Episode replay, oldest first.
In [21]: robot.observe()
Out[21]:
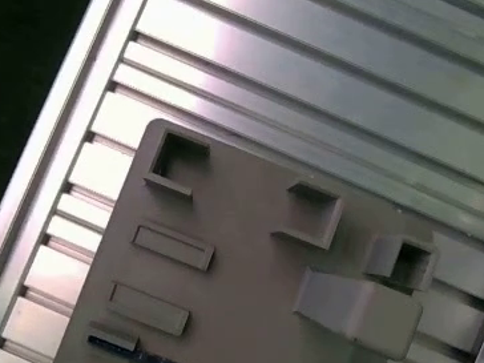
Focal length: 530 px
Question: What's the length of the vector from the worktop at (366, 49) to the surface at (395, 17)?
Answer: 0.03 m

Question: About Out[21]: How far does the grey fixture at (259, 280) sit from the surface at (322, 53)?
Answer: 0.17 m

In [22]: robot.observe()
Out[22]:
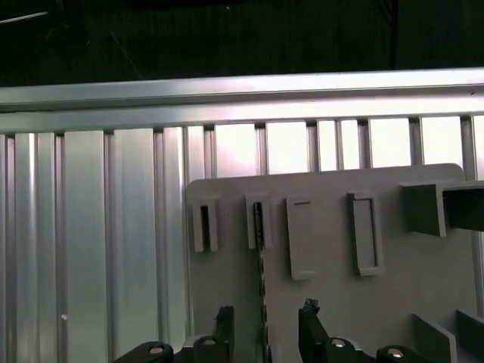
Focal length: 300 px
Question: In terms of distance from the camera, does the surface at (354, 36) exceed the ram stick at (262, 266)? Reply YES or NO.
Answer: YES

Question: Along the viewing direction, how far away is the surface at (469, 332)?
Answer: 0.21 m

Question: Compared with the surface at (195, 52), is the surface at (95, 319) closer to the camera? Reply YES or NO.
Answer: YES

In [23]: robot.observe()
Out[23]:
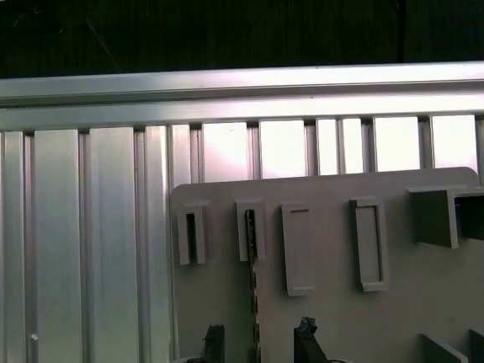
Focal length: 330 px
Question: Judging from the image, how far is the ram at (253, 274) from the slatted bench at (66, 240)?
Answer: 0.13 m

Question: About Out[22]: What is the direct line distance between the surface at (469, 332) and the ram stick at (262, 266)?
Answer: 0.15 m

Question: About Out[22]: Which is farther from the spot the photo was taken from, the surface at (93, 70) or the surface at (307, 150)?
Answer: The surface at (93, 70)

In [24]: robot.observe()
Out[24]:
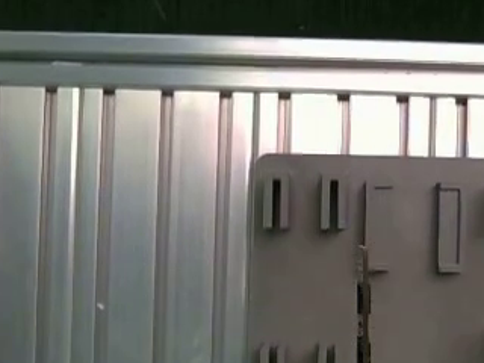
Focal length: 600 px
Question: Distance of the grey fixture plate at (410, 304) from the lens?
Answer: 0.38 m

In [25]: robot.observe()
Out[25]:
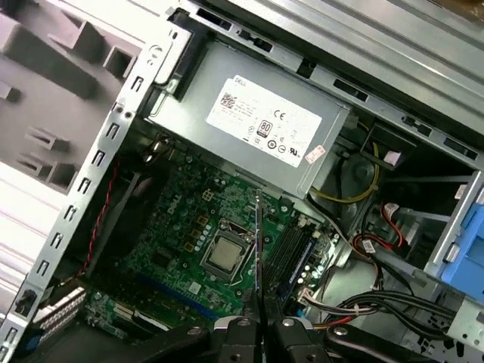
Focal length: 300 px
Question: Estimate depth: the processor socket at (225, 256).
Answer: 0.36 m

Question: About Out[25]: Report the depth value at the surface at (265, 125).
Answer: 0.23 m

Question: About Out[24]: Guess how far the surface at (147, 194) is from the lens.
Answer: 0.41 m

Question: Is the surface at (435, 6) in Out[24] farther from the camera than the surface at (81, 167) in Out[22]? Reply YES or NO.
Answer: YES

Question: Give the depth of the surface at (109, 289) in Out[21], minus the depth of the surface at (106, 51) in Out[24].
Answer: -0.08 m

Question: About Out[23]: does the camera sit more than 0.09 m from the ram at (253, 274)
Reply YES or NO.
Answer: YES

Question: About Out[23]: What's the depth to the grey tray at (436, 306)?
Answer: 0.22 m

